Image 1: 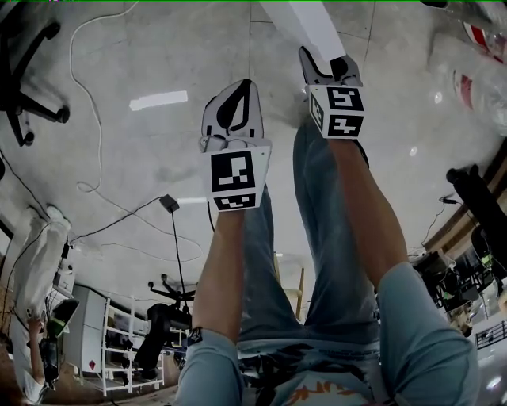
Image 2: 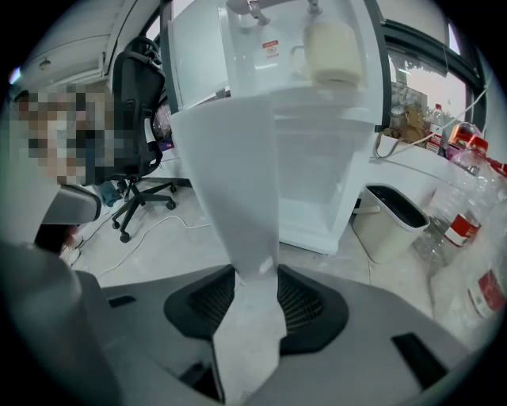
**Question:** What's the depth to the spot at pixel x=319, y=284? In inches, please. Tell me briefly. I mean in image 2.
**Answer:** Close to 2.4 in.

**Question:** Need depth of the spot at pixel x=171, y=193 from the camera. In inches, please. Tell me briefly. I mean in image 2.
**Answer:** 39.6 in or so.

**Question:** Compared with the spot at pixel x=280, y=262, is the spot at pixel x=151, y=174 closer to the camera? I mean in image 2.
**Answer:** no

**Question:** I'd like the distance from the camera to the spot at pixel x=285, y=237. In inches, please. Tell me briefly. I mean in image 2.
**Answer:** I'd say 15.7 in.

